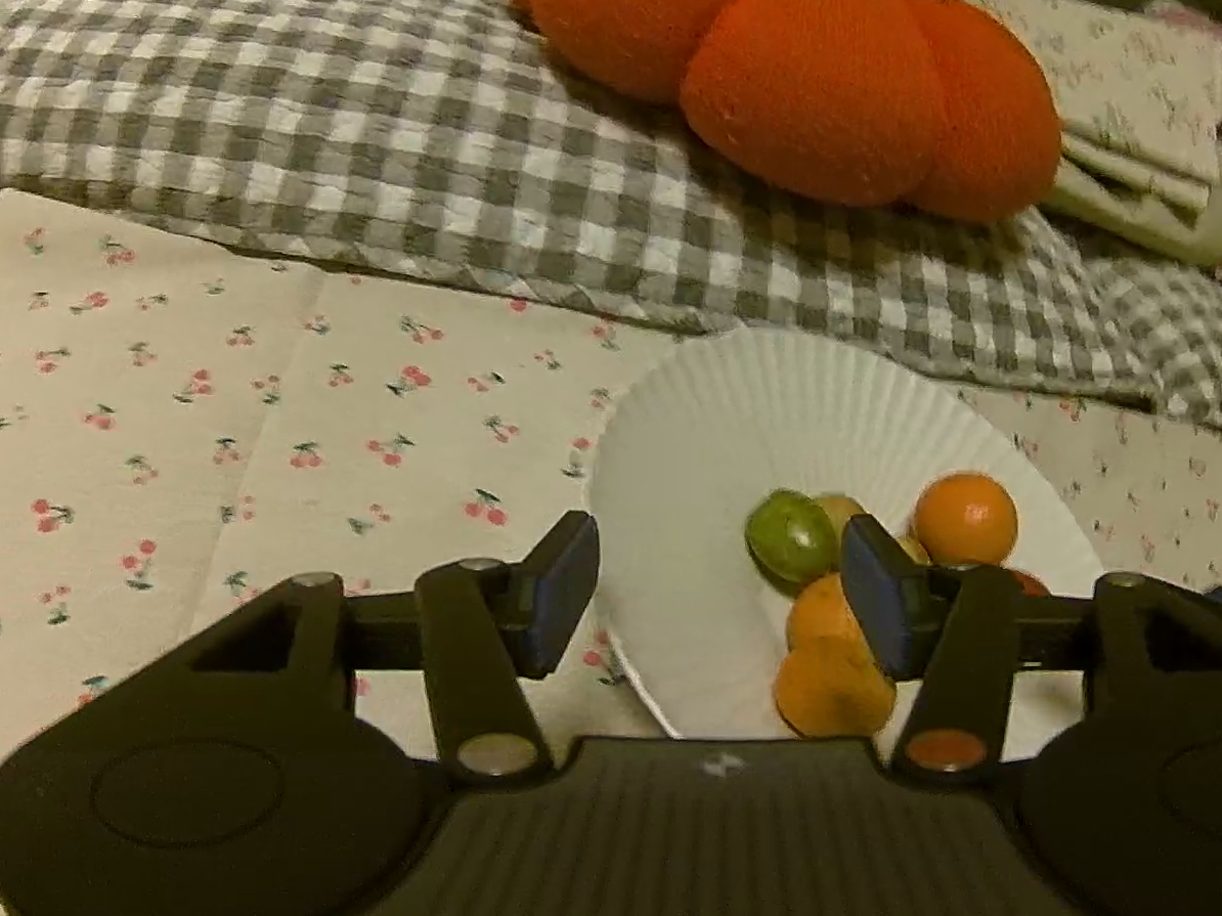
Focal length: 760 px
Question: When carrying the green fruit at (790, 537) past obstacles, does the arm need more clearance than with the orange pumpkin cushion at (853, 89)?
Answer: no

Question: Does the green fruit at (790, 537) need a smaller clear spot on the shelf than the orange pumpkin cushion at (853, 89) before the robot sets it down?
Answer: yes

